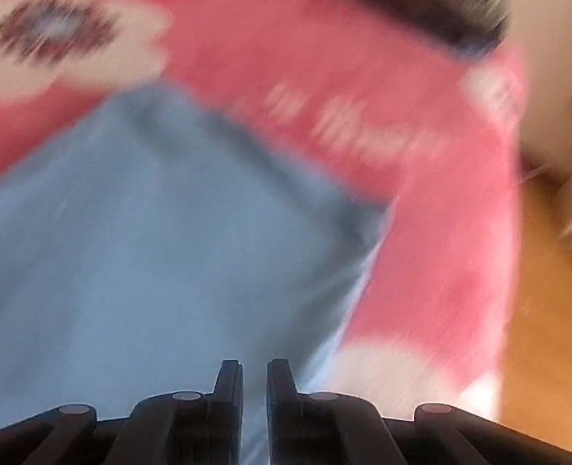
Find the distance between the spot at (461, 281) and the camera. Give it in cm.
The depth is 37.7cm.
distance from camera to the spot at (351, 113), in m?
Roughly 0.493m from the viewpoint.
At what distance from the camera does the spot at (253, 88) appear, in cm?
I'd say 47.2cm.
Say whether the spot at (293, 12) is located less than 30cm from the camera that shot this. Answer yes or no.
No
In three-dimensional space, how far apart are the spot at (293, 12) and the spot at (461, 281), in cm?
The distance is about 45.8cm.
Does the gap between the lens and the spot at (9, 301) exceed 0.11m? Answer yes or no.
Yes
